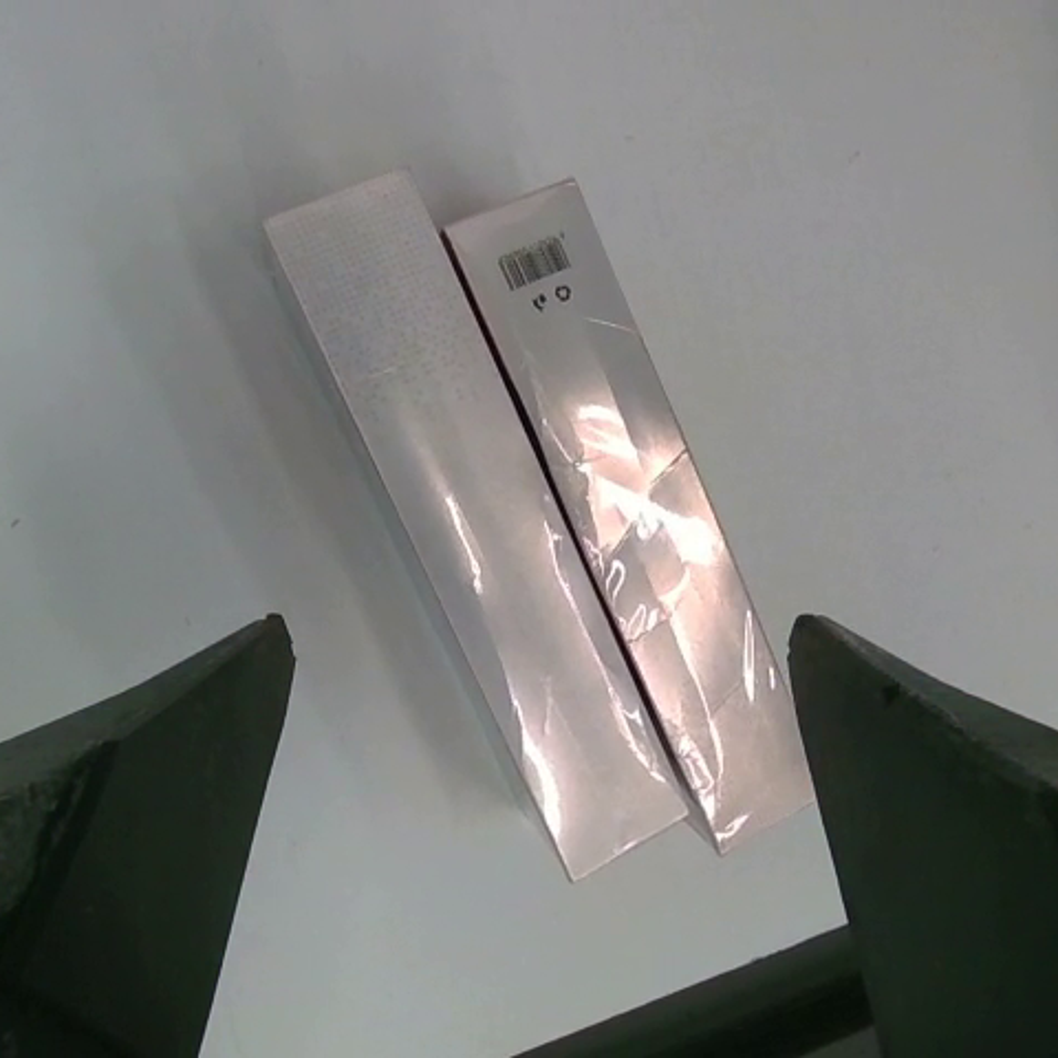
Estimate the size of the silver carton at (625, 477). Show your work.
True size ~ 19.4 cm
Edge pixels: (509, 206), (772, 820)
Size in pixels = sqrt((772 - 509)**2 + (820 - 206)**2) = 668 px
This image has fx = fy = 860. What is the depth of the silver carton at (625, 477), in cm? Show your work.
Distance = focal length * true size / size in pixels = 860 * 19.4 / 668 = 25.0 cm
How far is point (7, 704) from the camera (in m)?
0.26
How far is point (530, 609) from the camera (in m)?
0.24
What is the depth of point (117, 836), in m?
0.09
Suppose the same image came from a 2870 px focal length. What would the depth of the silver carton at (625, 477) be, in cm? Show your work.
Distance = focal length * true size / size in pixels = 2870 * 19.4 / 668 = 83.4 cm
